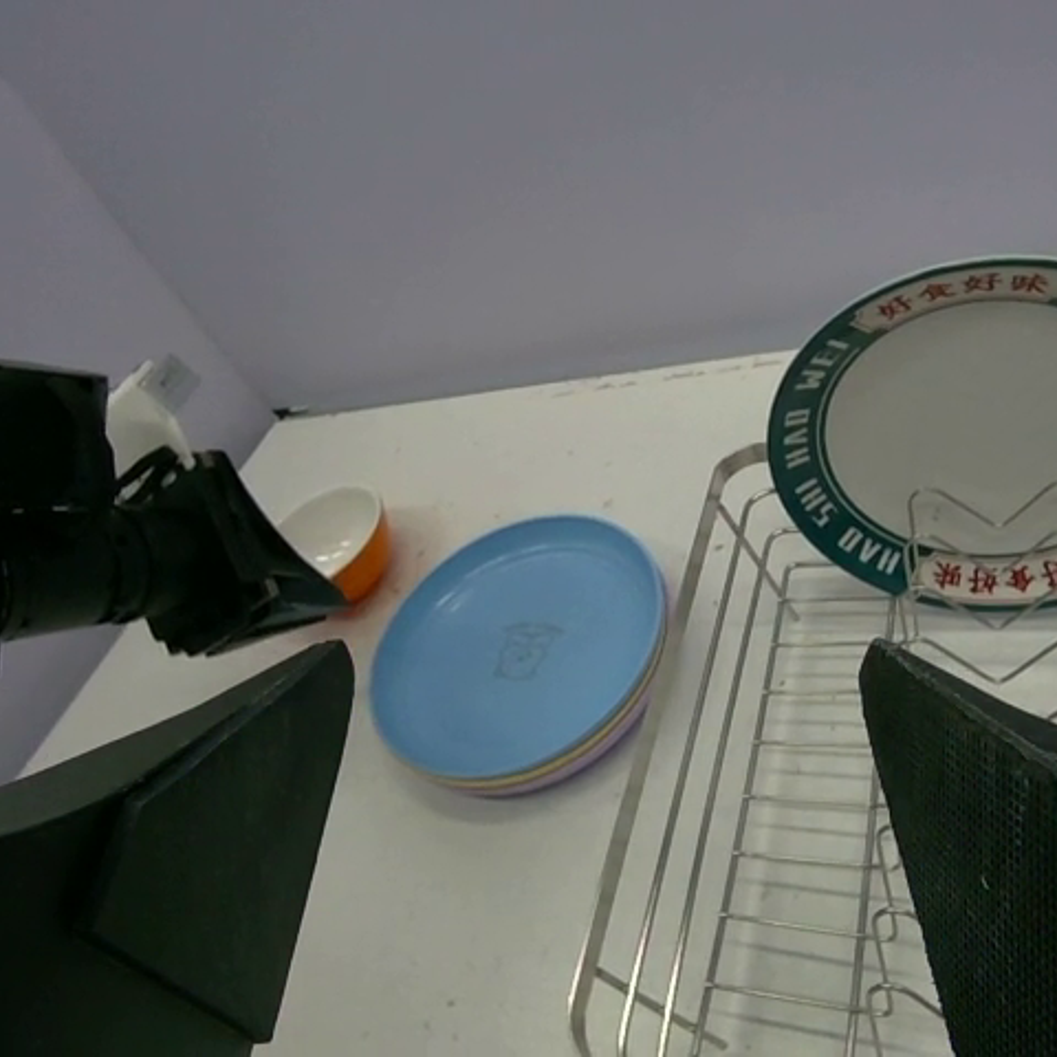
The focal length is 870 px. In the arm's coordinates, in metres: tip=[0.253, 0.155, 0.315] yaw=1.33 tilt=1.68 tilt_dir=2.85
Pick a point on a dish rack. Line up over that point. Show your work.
Dish rack: at (754, 925)
Spot straight below the gripper: below the picture
Error right in the picture ≈ -0.048 m
Error up in the picture ≈ 0.073 m
Picture right, in the arm's axes = (cos(yaw), sin(yaw)) = (cos(1.33), sin(1.33)) = (0.238, 0.971)
Picture up, in the arm's axes = (-sin(yaw), cos(yaw)) = (-0.971, 0.238)
Move = error right × picture right + error up × picture up = -0.048 × (0.238, 0.971) + 0.073 × (-0.971, 0.238) = (-0.082, -0.029) m
Goal = tip + move = (0.253, 0.155) + (-0.082, -0.029) = (0.171, 0.126) m
Distance to move = √((-0.082)² + (-0.029)²) = 0.087 m
Lined up before moving (within 0.02 m)? 0.087 ≥ 0.02, so no
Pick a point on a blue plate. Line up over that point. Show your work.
Blue plate: at (525, 639)
Spot straight below the gripper: below the picture
Error right in the picture ≈ -0.168 m
Error up in the picture ≈ 0.265 m
Picture right, in the arm's axes = (cos(yaw), sin(yaw)) = (cos(1.33), sin(1.33)) = (0.238, 0.971)
Picture up, in the arm's axes = (-sin(yaw), cos(yaw)) = (-0.971, 0.238)
Move = error right × picture right + error up × picture up = -0.168 × (0.238, 0.971) + 0.265 × (-0.971, 0.238) = (-0.297, -0.100) m
Goal = tip + move = (0.253, 0.155) + (-0.297, -0.100) = (-0.044, 0.055) m
Distance to move = √((-0.297)² + (-0.100)²) = 0.313 m
Lined up before moving (within 0.02 m)? 0.313 ≥ 0.02, so no
